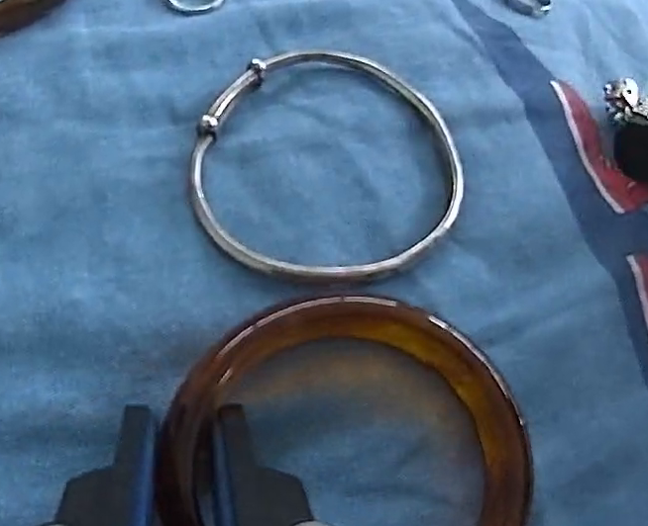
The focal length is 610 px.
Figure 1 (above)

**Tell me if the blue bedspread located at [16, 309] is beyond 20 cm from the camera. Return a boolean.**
false

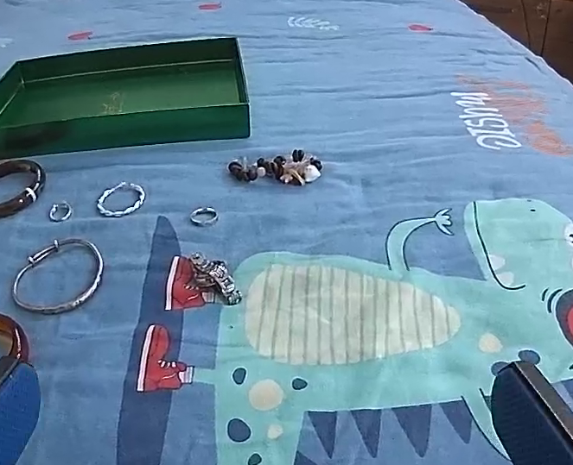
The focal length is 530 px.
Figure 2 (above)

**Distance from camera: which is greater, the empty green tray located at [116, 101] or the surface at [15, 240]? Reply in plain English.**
The empty green tray located at [116, 101] is the farther one.

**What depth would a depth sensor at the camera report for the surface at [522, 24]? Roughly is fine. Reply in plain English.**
Close to 160 cm.

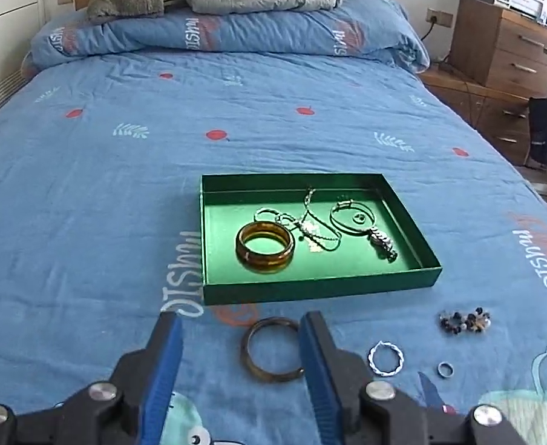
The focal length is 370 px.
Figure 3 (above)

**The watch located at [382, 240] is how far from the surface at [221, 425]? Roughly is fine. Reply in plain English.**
I'd say 32 cm.

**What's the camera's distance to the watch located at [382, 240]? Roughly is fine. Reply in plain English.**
The camera is 50 cm from the watch located at [382, 240].

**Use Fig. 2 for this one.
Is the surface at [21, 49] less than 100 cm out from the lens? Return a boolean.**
true

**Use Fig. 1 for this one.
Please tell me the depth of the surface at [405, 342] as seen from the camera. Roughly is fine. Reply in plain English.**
Estimated at 13 cm.

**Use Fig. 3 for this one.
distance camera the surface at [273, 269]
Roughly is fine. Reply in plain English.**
The camera is 46 cm from the surface at [273, 269].

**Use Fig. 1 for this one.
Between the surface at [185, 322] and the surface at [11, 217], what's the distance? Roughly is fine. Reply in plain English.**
Around 5 cm.

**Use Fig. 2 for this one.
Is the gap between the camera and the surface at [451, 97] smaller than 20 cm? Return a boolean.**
false

